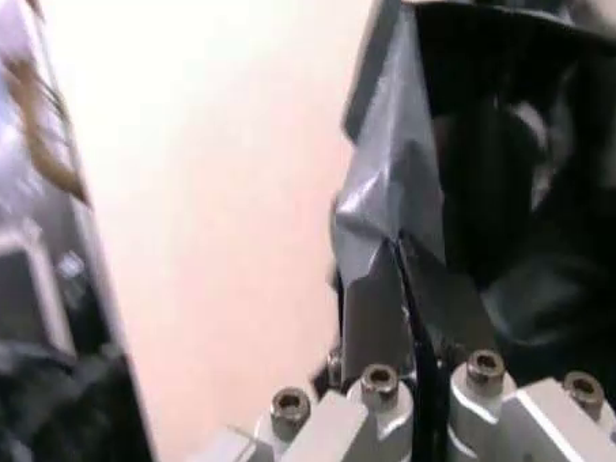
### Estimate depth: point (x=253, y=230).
46.5 centimeters.

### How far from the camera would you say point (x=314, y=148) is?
40.4 centimeters.

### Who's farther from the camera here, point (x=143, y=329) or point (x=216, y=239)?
Point (x=143, y=329).

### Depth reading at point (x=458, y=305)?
10.9 centimeters.

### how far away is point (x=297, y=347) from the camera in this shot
44.7 centimeters.

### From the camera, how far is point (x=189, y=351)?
56.1 centimeters.

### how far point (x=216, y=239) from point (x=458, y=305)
41.7 centimeters.

